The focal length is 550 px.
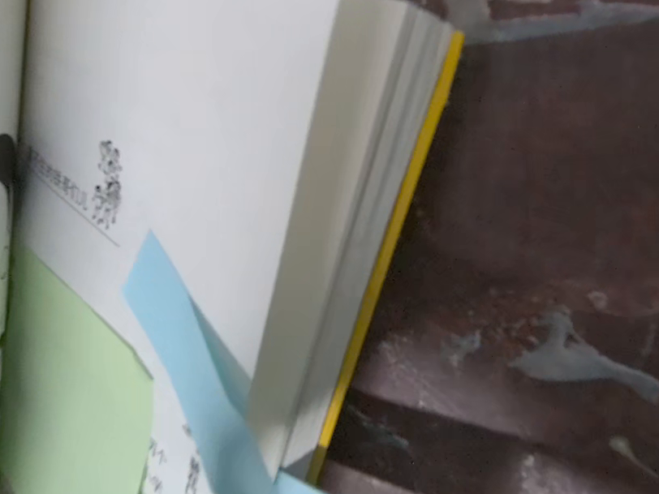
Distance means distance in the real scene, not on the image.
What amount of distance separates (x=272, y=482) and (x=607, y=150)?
3.56 inches

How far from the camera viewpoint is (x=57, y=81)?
13.2cm

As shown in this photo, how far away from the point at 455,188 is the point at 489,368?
0.036 meters

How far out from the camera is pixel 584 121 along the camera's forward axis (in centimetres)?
10.4

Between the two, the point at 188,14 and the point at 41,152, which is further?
the point at 41,152

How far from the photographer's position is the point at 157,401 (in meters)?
0.123

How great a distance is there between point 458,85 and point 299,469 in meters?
0.085

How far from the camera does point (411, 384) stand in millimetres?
125

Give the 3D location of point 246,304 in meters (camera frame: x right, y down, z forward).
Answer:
(-0.017, 0.010, 0.106)

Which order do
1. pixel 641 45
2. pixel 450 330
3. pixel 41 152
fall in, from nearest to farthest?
1. pixel 641 45
2. pixel 450 330
3. pixel 41 152

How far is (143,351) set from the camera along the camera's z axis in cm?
12.5

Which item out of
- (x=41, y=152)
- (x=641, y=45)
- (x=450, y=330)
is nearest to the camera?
(x=641, y=45)

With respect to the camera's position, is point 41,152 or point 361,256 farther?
point 41,152

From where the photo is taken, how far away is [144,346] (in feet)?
0.406

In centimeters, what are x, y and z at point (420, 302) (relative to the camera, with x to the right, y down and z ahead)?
(2.0, 1.1, 12.2)

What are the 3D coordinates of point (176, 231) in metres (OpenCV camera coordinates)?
(-0.032, -0.003, 0.113)

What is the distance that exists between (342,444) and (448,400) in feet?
0.100

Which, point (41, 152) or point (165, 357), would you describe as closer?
point (165, 357)

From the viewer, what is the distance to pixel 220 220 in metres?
0.106

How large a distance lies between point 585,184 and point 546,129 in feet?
0.039

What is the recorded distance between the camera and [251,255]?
10.4 cm

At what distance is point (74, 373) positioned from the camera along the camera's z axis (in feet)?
0.470
